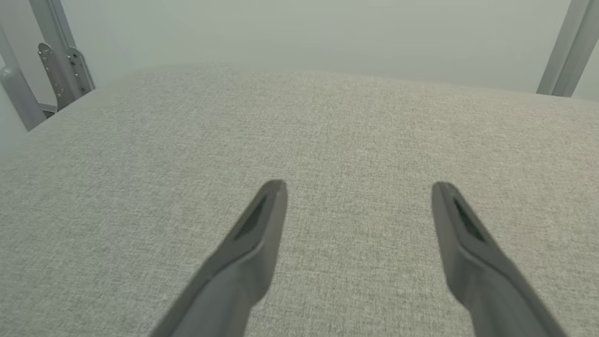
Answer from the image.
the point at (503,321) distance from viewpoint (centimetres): 6.3
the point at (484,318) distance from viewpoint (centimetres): 6.9
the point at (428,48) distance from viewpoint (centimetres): 65.8
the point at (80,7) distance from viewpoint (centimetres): 78.0
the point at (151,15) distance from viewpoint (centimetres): 75.4
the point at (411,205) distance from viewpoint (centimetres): 23.0
